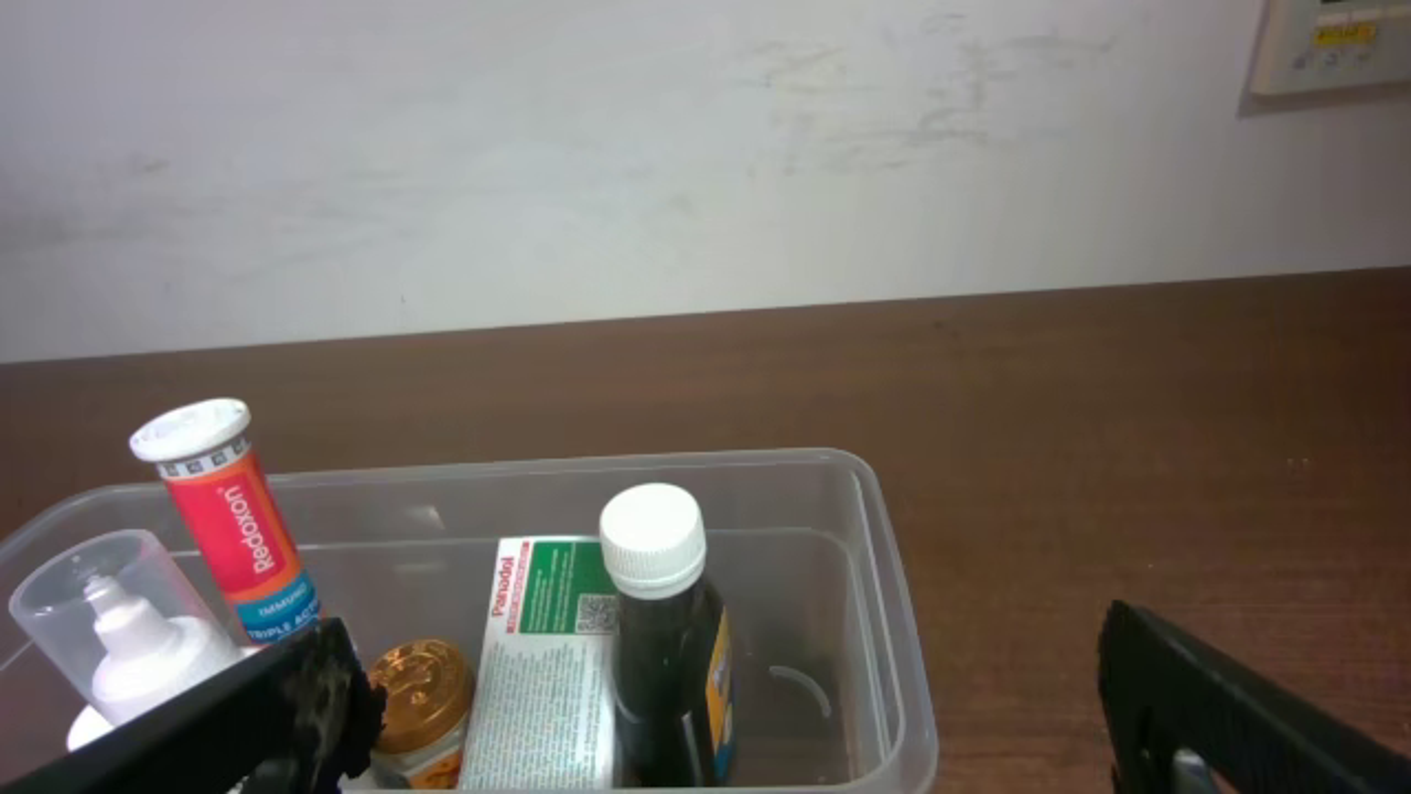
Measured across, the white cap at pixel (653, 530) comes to 29 mm.
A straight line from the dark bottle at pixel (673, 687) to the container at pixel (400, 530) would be 154 mm long.
